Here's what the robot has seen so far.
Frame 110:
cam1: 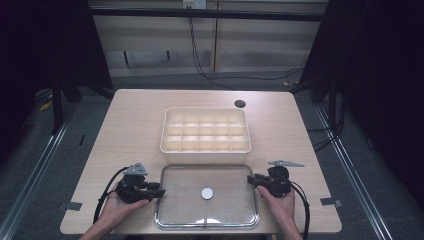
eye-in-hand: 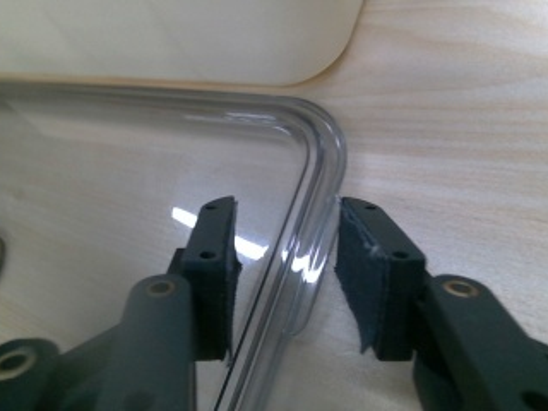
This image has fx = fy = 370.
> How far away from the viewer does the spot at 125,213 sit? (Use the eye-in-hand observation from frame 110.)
14.9 centimetres
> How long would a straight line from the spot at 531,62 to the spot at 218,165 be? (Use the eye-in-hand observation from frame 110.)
11.1 centimetres
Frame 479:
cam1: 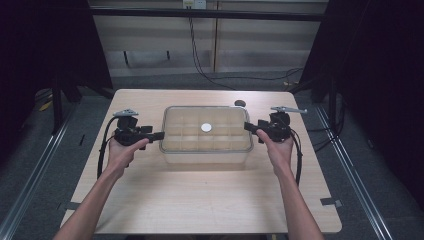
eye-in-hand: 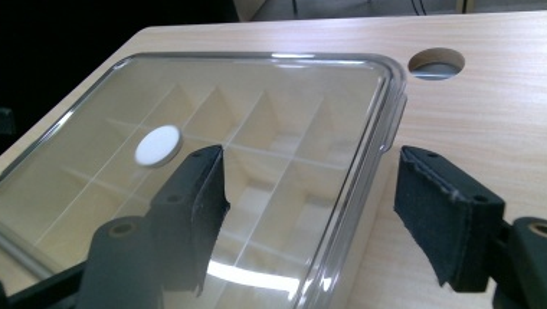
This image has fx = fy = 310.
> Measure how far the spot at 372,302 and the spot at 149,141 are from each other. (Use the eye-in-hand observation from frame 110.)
12.4 centimetres
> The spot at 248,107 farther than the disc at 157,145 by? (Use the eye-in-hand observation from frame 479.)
7.9 centimetres
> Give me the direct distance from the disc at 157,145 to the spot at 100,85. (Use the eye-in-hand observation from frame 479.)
15.6 centimetres
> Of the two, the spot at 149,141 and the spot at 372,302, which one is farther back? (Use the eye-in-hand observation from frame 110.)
the spot at 149,141
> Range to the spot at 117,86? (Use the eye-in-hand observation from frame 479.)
32.9 centimetres
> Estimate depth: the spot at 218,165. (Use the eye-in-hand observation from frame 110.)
14.5 centimetres
